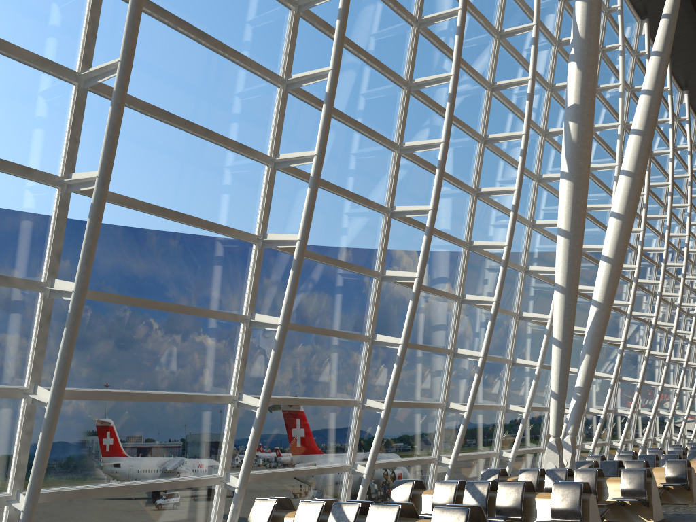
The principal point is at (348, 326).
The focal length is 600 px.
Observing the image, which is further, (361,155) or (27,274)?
(361,155)

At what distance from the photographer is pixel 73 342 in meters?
5.84

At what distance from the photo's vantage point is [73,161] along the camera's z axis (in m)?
6.33

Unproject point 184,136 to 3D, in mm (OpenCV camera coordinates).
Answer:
(-2008, -2332, 7363)

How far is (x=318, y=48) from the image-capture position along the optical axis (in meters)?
8.87

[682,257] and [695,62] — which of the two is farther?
[682,257]

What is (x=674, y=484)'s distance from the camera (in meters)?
11.9

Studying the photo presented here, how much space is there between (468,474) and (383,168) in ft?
23.4

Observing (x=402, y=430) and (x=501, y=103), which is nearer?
(x=402, y=430)

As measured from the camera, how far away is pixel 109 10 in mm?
6535

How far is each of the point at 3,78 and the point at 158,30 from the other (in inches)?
75.9

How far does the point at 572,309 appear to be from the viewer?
1242 cm

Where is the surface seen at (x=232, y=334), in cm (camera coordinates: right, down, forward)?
(-158, 11, 819)

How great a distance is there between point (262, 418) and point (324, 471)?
2.32 meters

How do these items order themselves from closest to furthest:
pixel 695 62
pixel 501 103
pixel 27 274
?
pixel 27 274 → pixel 501 103 → pixel 695 62

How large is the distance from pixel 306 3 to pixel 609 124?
36.2 ft

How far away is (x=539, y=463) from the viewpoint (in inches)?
642

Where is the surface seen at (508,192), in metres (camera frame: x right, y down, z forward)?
(3.20, -2.67, 11.93)

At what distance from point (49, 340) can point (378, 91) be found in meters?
6.55

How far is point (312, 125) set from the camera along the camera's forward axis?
352 inches

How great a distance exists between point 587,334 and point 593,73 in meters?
5.69

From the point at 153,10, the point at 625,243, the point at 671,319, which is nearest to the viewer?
the point at 153,10

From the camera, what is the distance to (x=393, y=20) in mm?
10059
